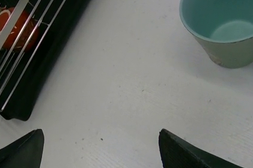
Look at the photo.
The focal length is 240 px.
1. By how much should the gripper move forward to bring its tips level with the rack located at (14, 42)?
~26.9 cm
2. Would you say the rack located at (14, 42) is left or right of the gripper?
left
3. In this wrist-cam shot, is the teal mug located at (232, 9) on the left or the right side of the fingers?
right
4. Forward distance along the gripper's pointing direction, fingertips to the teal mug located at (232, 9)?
~21.0 cm
